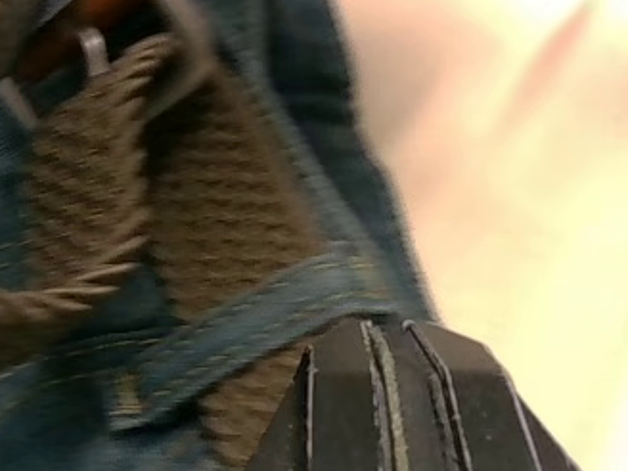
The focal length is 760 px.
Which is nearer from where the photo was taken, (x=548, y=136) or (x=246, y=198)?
(x=246, y=198)

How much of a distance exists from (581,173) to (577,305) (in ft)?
0.195

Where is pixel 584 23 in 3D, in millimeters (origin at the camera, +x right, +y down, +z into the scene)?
(118, -92, 334)

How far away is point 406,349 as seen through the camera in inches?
3.07

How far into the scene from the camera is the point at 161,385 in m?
0.113

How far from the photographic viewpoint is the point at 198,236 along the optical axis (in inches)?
4.72

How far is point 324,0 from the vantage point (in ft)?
0.693

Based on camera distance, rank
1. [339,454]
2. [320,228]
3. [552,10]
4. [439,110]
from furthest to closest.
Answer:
1. [552,10]
2. [439,110]
3. [320,228]
4. [339,454]

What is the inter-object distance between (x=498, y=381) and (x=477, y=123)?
21.5 centimetres

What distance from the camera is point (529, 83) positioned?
298 mm

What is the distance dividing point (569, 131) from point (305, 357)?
0.792 feet

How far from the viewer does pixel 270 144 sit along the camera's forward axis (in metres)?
0.122

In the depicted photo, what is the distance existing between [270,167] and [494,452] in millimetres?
67

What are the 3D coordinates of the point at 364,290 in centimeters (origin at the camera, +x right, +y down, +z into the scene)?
(0.7, 0.8, 10.5)

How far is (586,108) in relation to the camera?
11.89 inches

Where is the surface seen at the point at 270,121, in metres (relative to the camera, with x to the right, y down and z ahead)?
(-0.007, -0.018, 0.126)

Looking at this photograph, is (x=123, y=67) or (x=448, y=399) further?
(x=123, y=67)

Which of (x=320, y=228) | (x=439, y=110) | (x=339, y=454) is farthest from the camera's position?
(x=439, y=110)

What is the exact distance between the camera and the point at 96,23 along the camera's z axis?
0.127 meters

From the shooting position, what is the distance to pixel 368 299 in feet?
0.340

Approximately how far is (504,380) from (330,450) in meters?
0.019

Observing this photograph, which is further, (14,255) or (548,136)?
(548,136)
